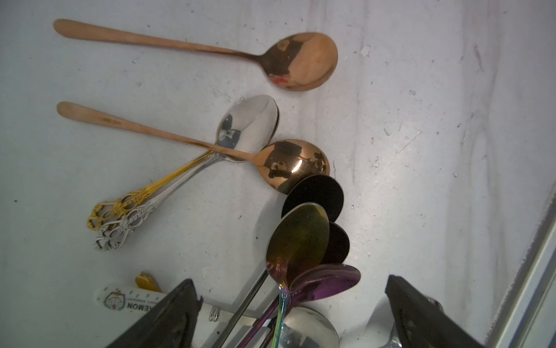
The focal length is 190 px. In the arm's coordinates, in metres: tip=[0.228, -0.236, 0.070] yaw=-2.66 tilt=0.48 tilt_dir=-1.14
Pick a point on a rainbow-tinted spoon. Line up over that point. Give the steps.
Rainbow-tinted spoon: at (298, 238)
Where the gripper would land: (285, 258)
Offset right in the image ~ 0.009 m
Offset up in the image ~ 0.012 m
Image right, in the arm's axes = (cos(yaw), sin(yaw)) = (cos(-2.66), sin(-2.66)) = (-0.886, -0.463)
Image up, in the arm's axes = (-sin(yaw), cos(yaw)) = (0.463, -0.886)
Move = offset right * image right + offset up * image up = 0.009 * (-0.886, -0.463) + 0.012 * (0.463, -0.886) = (-0.002, -0.015) m
New position = tip + move = (0.228, -0.236) + (-0.002, -0.015) = (0.226, -0.251) m
Distance to move = sqrt((-0.002)**2 + (-0.015)**2) = 0.015 m
Lined up before the move (within 0.02 m)? 0.015 < 0.02, so yes
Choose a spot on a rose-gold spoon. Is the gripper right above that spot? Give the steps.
Rose-gold spoon: at (195, 46)
Where the gripper would land: (285, 258)
Offset right in the image ~ -0.065 m
Offset up in the image ~ 0.139 m
Image right, in the arm's axes = (cos(yaw), sin(yaw)) = (cos(-2.66), sin(-2.66)) = (-0.886, -0.463)
Image up, in the arm's axes = (-sin(yaw), cos(yaw)) = (0.463, -0.886)
Move = offset right * image right + offset up * image up = -0.065 * (-0.886, -0.463) + 0.139 * (0.463, -0.886) = (0.122, -0.093) m
New position = tip + move = (0.228, -0.236) + (0.122, -0.093) = (0.350, -0.329) m
Distance to move = sqrt(0.122**2 + (-0.093)**2) = 0.153 m
Lined up (within 0.02 m)? 0.153 >= 0.02, so no
